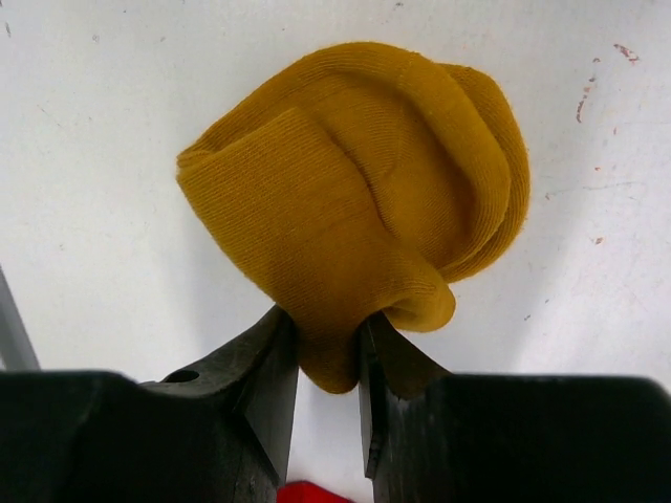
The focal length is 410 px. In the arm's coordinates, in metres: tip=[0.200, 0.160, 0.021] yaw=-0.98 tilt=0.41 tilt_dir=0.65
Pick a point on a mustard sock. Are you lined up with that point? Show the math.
Mustard sock: pixel (362, 183)
Spot straight below the gripper: (329, 300)
Gap right in the picture ≈ 0.011 m
Gap up in the picture ≈ 0.047 m
Picture right, in the arm's axes = (cos(yaw), sin(yaw)) = (cos(-0.98), sin(-0.98)) = (0.557, -0.830)
Picture up, in the arm's axes = (-sin(yaw), cos(yaw)) = (0.830, 0.557)
Move = gap right * picture right + gap up * picture up = 0.011 * (0.557, -0.830) + 0.047 * (0.830, 0.557) = (0.045, 0.017) m
New position = tip + move = (0.200, 0.160) + (0.045, 0.017) = (0.245, 0.177) m
Distance to move = sqrt(0.045^2 + 0.017^2) = 0.048 m
Lined up (within 0.02 m)? 0.048 >= 0.02, so no
